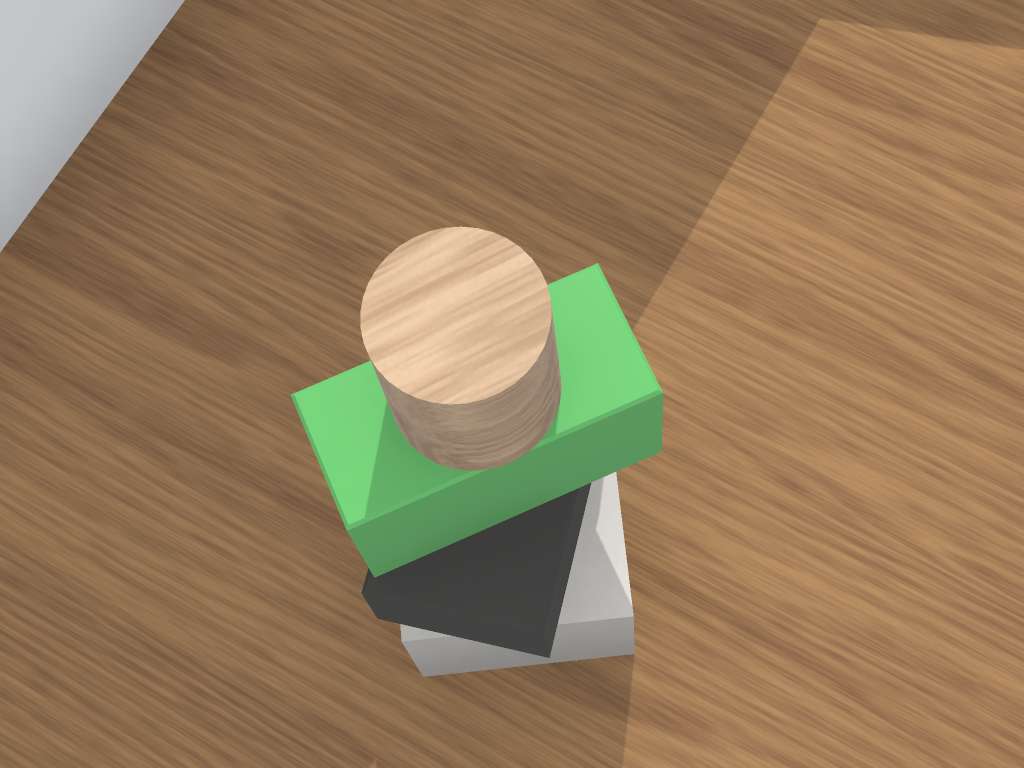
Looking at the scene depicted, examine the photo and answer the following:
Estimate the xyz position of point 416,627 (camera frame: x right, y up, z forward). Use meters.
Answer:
(-0.020, -0.050, 0.360)

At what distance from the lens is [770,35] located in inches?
17.60

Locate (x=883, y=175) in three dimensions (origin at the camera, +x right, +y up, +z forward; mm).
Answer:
(92, 51, 431)

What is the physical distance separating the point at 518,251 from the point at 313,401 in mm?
54

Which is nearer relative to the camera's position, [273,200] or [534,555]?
[534,555]

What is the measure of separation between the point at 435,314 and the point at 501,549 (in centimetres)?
7.3

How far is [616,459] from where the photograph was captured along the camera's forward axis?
337 mm

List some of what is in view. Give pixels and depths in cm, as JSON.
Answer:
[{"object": "cylinder", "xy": [464, 346], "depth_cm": 28.1}]

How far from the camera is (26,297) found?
436mm

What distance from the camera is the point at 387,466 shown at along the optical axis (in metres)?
0.31

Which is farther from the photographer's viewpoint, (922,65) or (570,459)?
(922,65)

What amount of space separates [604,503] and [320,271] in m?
0.11

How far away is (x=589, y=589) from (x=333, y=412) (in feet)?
0.25

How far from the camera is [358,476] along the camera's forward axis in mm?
311

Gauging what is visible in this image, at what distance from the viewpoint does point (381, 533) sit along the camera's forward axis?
1.043 feet

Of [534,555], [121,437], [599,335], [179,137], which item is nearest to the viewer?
[599,335]

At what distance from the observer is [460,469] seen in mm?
310

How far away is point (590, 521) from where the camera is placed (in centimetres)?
36.6
